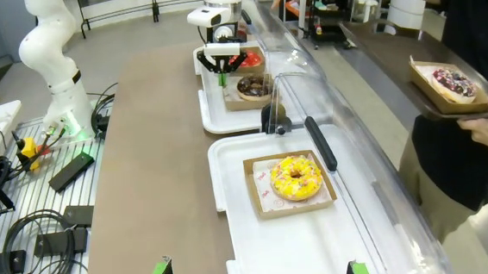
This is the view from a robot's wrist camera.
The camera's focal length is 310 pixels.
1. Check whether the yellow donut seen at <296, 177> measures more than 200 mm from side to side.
No
